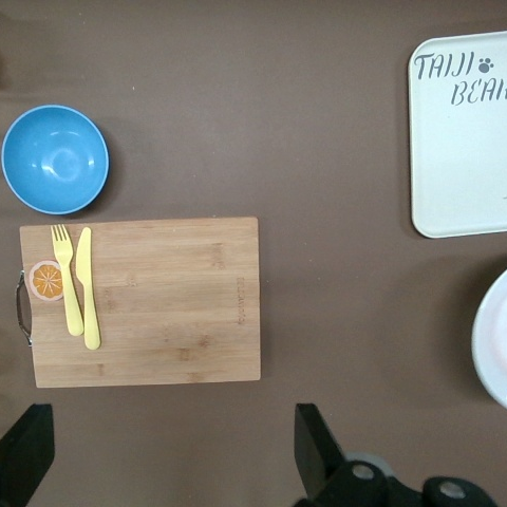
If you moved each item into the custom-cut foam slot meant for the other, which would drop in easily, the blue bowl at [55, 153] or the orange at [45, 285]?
The orange.
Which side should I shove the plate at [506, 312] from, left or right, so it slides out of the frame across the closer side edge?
Left.
